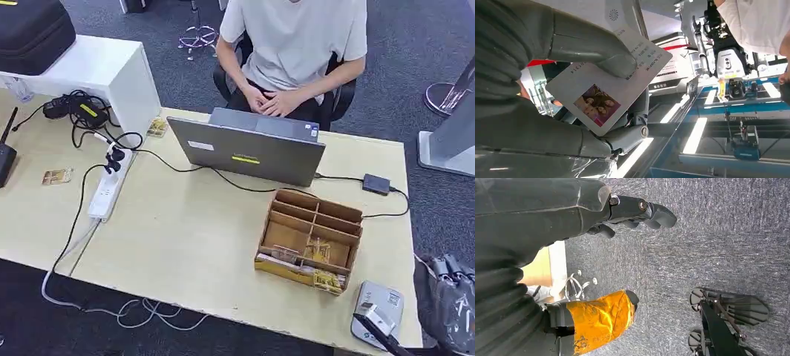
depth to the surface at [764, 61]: 174 cm.
